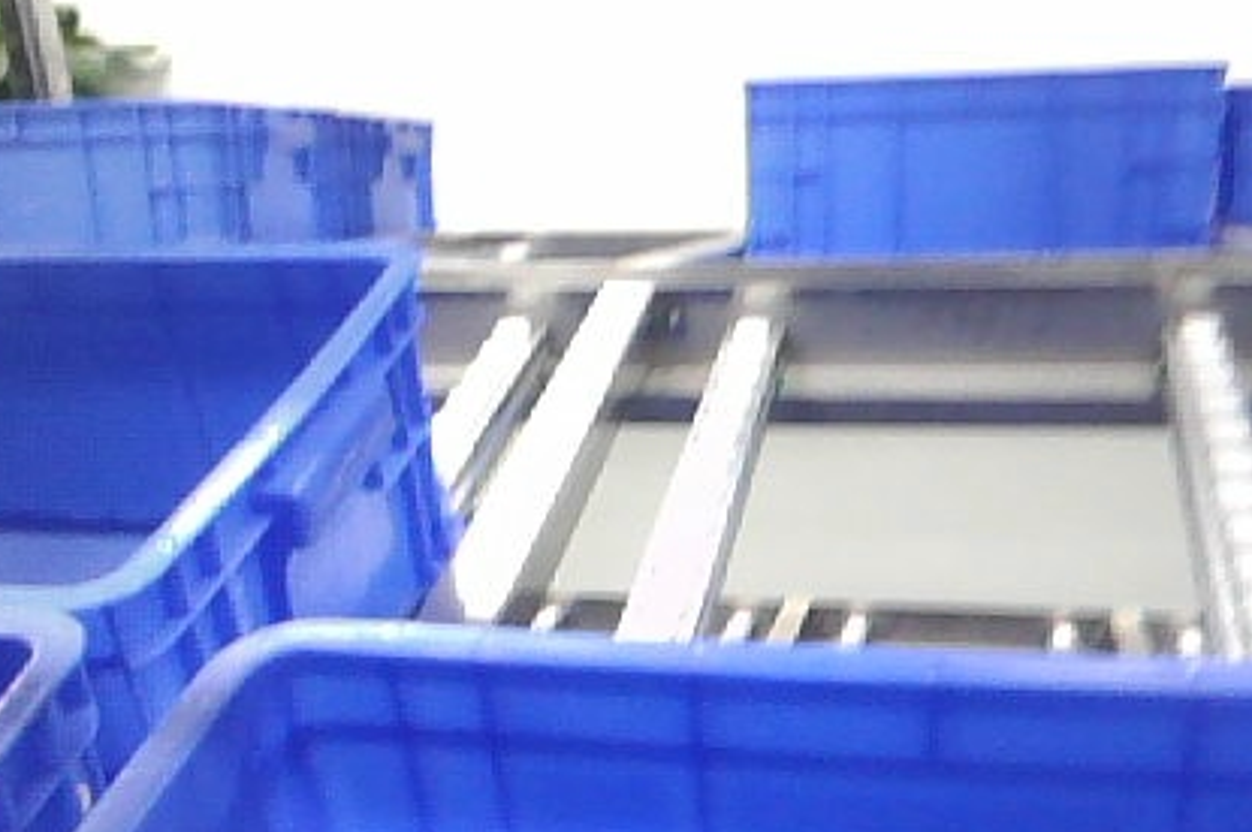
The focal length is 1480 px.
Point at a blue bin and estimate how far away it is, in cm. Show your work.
Position in the image: (1063, 158)
Opposite edges: (750, 173), (1220, 156)
Size in pixels = sqrt((1220 - 750)**2 + (173 - 156)**2) = 470 px
Real size ~ 42.0 cm
Distance = focal length * real size / size in pixels = 1480 * 42.0 / 470 = 132.3 cm
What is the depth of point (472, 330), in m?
1.112
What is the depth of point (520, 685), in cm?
44.3
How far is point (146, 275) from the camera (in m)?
0.759
